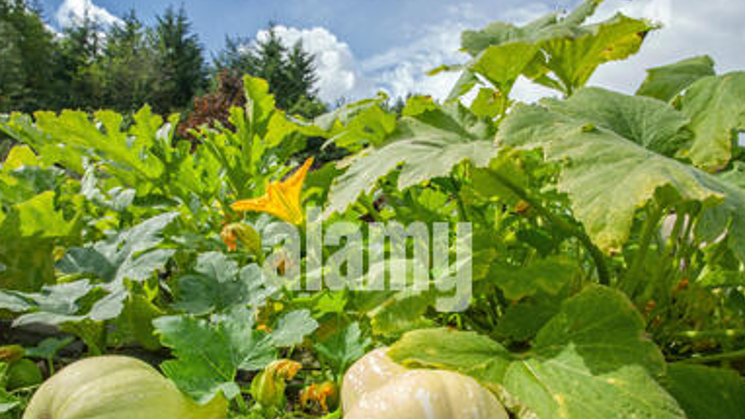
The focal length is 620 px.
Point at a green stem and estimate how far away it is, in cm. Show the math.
Position in the image: (560, 225)
Opposite edges: (486, 168), (609, 269)
Apparent size = sqrt((609 - 486)^2 + (269 - 168)^2) = 159 px
Real size ≈ 19.6 cm
Distance = focal length * real size / apparent size = 620 * 19.6 / 159 = 76.4 cm
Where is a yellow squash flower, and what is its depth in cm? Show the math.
Position in the image: (281, 197)
Opposite edges: (233, 209), (313, 160)
Apparent size = sqrt((313 - 233)^2 + (209 - 160)^2) = 94 px
Real size ≈ 12.2 cm
Distance = focal length * real size / apparent size = 620 * 12.2 / 94 = 80.5 cm
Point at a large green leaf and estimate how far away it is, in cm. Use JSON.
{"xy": [584, 408], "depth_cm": 58.5}
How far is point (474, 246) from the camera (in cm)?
73.3
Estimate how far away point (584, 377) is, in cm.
60.5
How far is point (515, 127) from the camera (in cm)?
63.5
